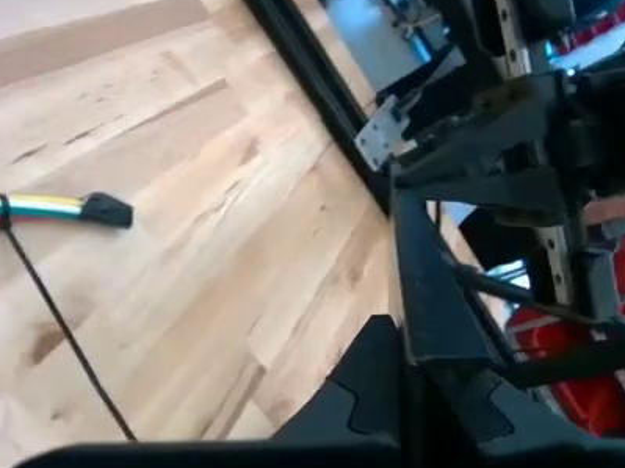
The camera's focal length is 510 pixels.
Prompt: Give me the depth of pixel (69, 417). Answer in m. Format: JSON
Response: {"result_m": 0.306}

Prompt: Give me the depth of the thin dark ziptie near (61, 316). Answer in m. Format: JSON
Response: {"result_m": 0.322}

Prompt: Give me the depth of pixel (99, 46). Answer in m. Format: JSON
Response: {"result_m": 0.418}

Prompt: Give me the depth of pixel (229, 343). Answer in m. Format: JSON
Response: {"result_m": 0.413}

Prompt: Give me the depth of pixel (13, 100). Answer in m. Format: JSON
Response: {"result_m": 0.350}

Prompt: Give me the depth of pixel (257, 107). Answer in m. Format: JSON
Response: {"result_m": 0.550}

